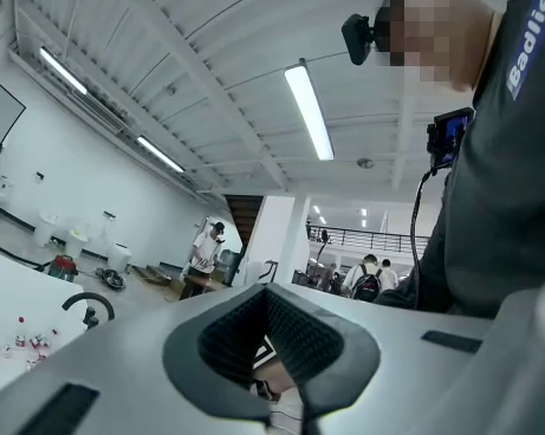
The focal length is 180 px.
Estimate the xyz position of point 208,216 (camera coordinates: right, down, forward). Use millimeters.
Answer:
(-2128, 2, 5736)

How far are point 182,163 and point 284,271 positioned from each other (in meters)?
3.450

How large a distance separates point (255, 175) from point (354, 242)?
5232 millimetres

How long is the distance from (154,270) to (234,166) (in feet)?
11.474

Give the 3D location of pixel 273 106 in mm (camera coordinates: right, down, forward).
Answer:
(24, -1394, 1991)

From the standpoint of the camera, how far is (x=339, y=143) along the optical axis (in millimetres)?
2295

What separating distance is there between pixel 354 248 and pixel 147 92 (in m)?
7.794

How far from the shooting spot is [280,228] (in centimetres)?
418.8

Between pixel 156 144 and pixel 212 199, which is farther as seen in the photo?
pixel 212 199

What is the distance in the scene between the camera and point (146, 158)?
377.2cm

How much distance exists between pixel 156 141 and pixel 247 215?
2.980 metres

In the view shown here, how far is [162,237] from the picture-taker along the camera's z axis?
4.743 m

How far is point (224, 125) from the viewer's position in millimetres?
2547

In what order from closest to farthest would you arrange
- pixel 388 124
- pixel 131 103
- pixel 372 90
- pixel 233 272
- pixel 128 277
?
pixel 372 90 → pixel 388 124 → pixel 131 103 → pixel 128 277 → pixel 233 272

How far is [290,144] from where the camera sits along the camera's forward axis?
261.2 centimetres

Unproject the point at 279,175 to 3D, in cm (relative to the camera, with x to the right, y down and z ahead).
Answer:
(13.9, -80.3, 333.2)

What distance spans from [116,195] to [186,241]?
257.1 centimetres

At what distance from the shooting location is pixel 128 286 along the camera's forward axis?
2.769 metres

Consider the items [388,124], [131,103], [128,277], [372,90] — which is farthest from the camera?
[128,277]

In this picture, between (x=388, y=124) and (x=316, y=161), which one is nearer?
(x=388, y=124)

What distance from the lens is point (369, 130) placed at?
1917 mm

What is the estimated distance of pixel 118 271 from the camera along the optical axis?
3.212 metres
